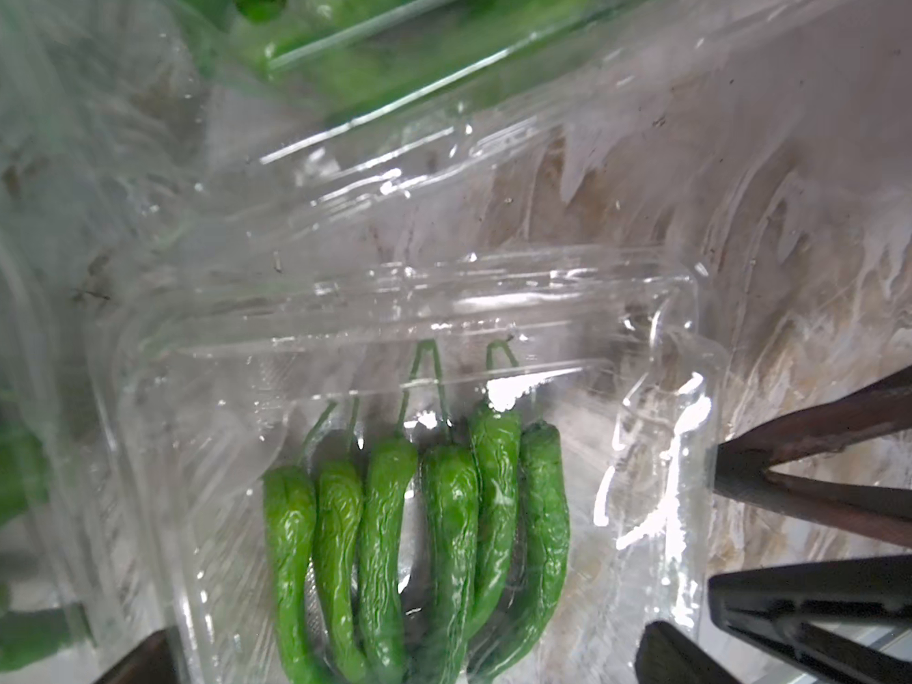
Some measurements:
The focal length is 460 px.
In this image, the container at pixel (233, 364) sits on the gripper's left.
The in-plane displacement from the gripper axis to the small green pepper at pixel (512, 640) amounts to 3.5 cm right and 6.5 cm down.
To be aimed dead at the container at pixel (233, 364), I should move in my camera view up.
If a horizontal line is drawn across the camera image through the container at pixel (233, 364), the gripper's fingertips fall below it.
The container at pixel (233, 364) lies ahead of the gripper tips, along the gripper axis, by 6.9 cm.
